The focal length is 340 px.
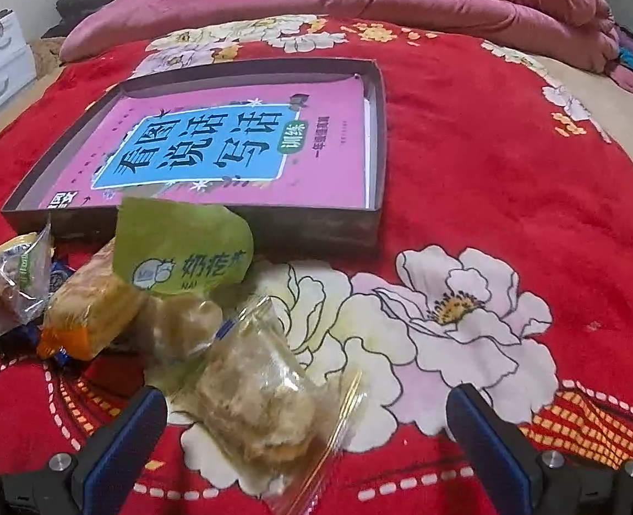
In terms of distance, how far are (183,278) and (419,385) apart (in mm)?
109

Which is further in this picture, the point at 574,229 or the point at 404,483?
the point at 574,229

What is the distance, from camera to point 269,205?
0.17 meters

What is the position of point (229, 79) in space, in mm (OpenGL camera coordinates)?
(-92, 196, -324)

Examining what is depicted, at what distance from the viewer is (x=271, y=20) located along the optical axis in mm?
477

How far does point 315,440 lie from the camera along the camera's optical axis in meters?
0.12

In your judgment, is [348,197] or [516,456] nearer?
[516,456]

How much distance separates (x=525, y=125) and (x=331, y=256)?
252mm

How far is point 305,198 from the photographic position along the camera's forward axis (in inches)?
8.29

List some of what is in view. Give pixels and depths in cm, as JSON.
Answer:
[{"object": "green packet", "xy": [185, 245], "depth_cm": 12.6}, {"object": "orange-ended cake", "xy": [93, 312], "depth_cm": 10.3}]

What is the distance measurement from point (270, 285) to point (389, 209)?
3.38 inches

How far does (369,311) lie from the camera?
0.514 feet

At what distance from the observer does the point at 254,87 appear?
32.0 cm

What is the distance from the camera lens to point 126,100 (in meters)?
0.33

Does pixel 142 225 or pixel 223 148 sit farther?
pixel 223 148

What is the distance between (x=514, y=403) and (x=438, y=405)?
3.7 cm

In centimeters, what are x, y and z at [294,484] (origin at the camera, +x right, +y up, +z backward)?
(-0.8, -8.6, -10.8)

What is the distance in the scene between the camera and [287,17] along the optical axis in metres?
0.47
